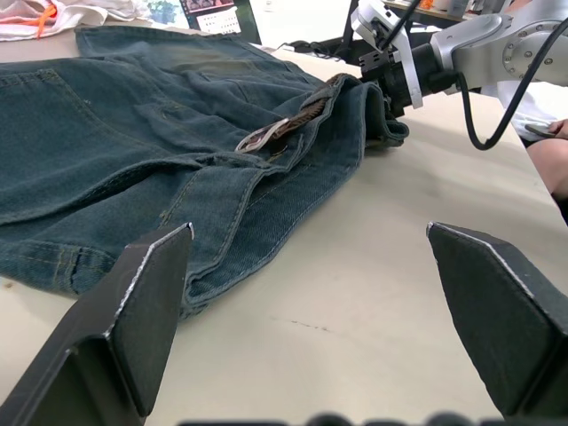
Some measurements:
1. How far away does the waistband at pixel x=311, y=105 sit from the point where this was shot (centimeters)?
29.9 cm
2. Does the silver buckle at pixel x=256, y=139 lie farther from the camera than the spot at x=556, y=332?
yes
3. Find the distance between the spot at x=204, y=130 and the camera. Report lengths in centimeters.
31.9 cm
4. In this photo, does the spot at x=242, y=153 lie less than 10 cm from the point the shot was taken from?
no
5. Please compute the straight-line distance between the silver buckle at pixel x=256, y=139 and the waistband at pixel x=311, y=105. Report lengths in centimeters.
5.6 cm
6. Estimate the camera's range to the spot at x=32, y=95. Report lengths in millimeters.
287 mm
